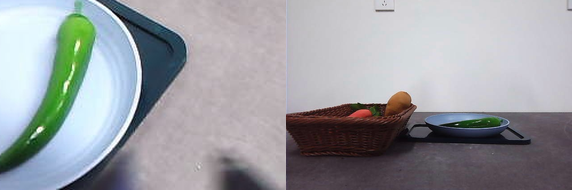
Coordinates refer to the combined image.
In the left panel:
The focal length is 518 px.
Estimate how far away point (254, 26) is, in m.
0.479
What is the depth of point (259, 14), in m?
0.487
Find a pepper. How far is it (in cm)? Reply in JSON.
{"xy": [54, 96], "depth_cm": 42.8}
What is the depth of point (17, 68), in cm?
45.8
